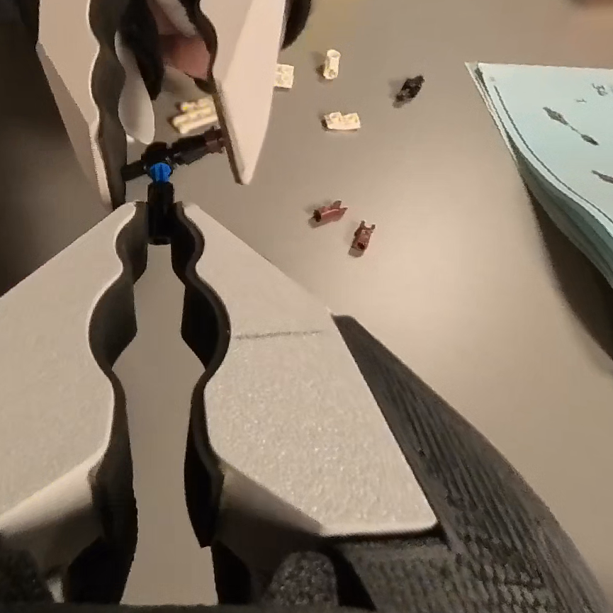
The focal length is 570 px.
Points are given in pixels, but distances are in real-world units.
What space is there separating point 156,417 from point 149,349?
0.025m

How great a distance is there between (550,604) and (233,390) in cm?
4.1

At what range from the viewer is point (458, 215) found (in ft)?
0.912

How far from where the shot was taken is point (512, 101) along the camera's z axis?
335 millimetres

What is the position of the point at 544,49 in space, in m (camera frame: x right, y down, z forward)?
(0.134, -0.155, 0.373)

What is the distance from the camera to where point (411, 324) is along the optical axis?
0.238 metres

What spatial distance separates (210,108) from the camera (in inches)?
10.88

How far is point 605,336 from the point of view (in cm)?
25.9

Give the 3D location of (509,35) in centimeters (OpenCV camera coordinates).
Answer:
(11.6, -16.7, 37.5)

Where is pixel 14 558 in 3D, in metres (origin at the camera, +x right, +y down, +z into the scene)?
(-0.031, 0.027, 0.057)

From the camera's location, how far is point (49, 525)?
0.210ft

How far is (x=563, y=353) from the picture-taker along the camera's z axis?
24.9 cm

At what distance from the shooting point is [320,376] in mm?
88

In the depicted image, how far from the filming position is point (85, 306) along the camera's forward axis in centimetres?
9.2
